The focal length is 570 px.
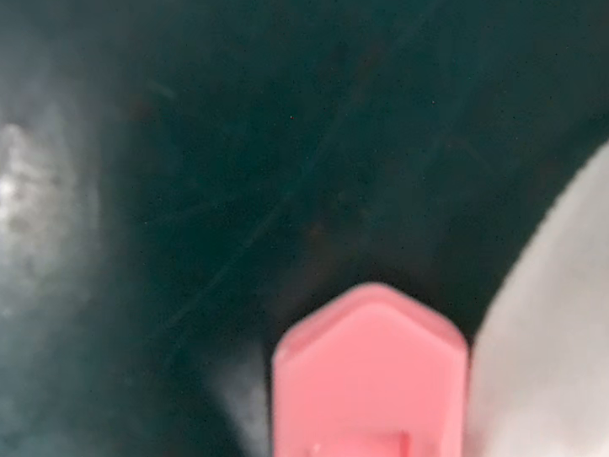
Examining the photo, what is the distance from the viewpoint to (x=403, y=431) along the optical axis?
7.4cm

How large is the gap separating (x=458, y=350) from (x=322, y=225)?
0.024 m

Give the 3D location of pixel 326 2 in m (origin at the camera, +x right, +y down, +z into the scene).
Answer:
(0.003, -0.021, 0.058)

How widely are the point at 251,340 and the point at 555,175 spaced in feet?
0.142

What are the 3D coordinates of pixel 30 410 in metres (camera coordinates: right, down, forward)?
(-0.035, 0.022, 0.077)

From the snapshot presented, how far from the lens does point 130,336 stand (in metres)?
0.073

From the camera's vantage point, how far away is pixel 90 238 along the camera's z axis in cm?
6.7

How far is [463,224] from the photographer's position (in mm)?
69

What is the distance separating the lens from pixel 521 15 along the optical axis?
6.0 centimetres

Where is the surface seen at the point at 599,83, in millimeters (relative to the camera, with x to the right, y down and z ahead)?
(34, -16, 63)

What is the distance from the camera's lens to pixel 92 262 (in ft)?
0.225

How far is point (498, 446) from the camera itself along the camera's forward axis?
0.273 feet

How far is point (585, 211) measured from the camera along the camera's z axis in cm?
6.9

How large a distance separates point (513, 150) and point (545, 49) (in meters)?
0.011

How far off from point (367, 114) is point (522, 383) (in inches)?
1.76

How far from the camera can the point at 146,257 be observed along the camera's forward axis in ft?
0.226

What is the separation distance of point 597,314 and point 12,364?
0.078 m
